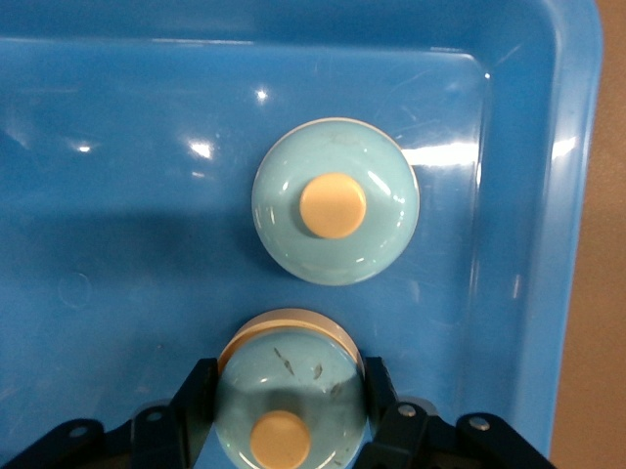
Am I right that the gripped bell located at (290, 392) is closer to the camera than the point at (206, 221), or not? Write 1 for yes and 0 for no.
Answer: 1
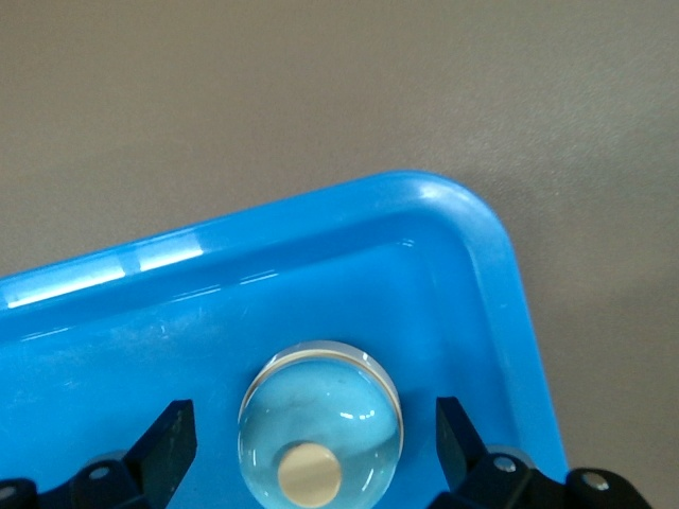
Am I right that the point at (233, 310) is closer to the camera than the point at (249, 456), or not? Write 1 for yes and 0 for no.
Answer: 0
